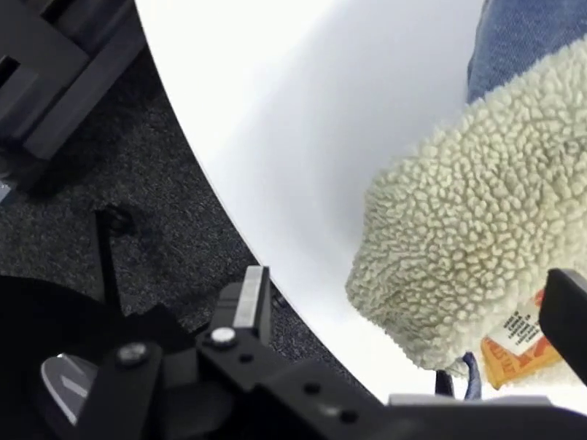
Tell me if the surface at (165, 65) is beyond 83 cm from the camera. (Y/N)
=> N
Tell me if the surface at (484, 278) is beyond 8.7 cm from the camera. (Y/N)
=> Y
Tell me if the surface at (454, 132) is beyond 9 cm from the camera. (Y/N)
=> Y
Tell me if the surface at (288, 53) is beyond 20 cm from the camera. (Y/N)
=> Y
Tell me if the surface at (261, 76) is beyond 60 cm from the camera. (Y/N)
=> N
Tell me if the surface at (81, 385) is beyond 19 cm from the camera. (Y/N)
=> Y
